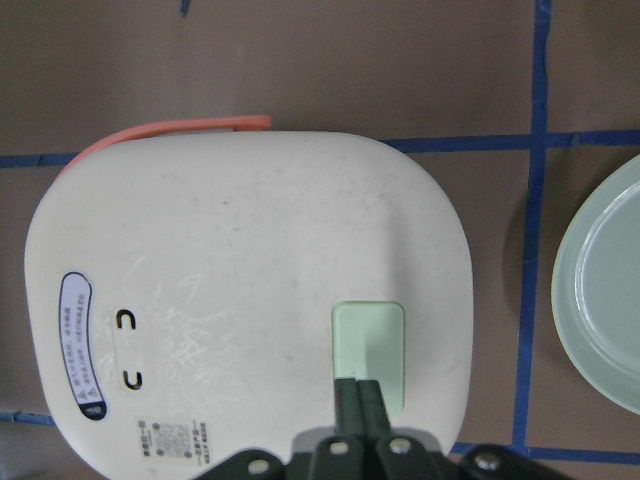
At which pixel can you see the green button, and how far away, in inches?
(369, 339), 6.5 inches
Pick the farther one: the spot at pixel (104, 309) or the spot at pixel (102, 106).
spot at pixel (102, 106)
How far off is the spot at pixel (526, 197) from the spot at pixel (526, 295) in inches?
2.8
